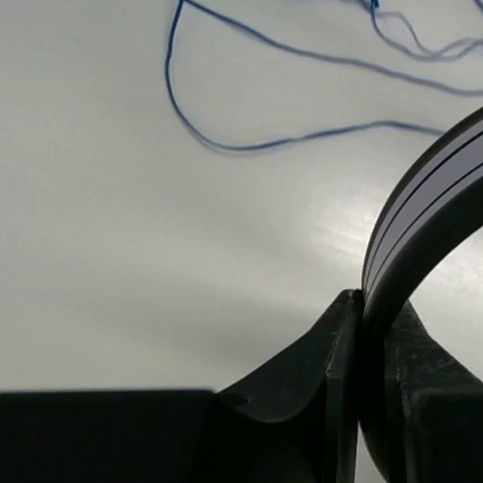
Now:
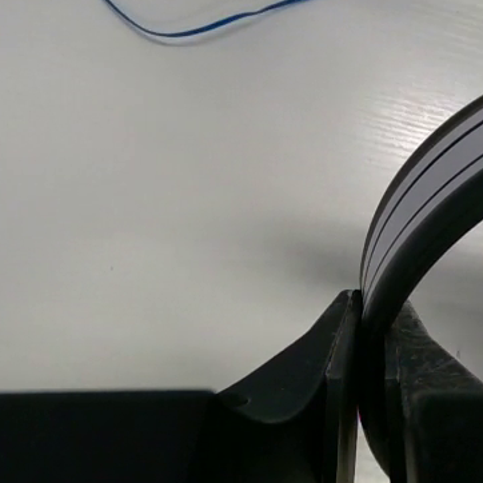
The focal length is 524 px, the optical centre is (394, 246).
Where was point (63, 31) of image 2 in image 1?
[144, 135]
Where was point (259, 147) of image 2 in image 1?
[288, 243]
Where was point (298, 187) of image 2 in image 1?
[315, 278]
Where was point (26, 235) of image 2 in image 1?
[84, 296]
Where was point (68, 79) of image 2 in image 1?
[142, 172]
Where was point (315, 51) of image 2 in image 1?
[340, 173]
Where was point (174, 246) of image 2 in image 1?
[208, 316]
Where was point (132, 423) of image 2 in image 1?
on the gripper
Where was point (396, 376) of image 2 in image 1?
on the gripper
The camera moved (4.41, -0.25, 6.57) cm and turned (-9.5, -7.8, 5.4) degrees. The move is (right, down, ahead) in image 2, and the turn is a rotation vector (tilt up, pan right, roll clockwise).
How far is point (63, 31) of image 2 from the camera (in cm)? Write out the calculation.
In image 1: (144, 135)
Lens distortion: too large to triangulate
Depth by eye ≈ 24.8 cm
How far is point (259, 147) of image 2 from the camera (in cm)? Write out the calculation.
In image 1: (288, 243)
Lens distortion: small
Corrected for the turn = (288, 243) rotated by (9.5, 7.8, -5.4) degrees = (356, 163)
Disparity in x = 356 - 259 = 97 px
Pixels from centre = 356 - 394 = -38 px
Depth = (focal length * move right - pixels from centre * move ahead) / disparity = (524 * 4.41 - (-38) * 6.57) / 97 = (2310.84 - (-249.66)) / 97 = 2560.5 / 97 = 26.4 cm
